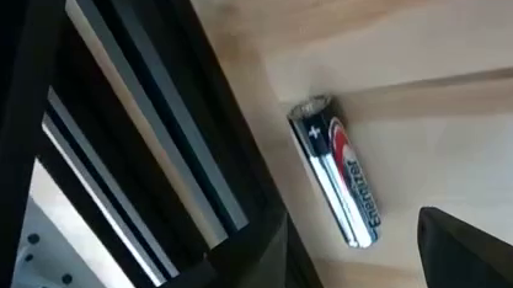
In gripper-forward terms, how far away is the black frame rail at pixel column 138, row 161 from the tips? Roughly 1.5 inches ahead of the tips.
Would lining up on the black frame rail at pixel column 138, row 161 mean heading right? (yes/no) no
